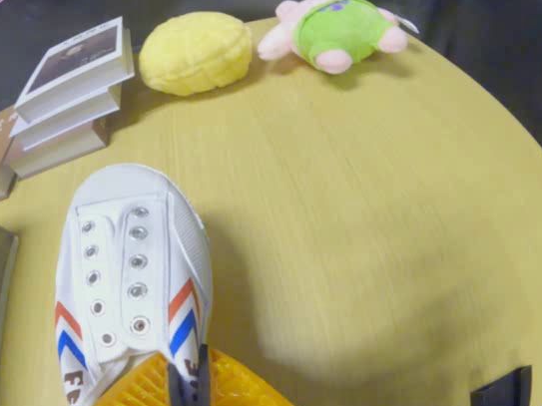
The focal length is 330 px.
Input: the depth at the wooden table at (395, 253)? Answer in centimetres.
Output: 23.6
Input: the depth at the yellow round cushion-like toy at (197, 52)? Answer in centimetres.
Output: 33.6
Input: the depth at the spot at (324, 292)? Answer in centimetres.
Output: 22.7
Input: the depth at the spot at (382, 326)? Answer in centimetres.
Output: 20.7
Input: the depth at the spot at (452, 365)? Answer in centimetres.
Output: 18.2
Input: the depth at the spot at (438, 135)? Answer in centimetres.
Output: 29.5
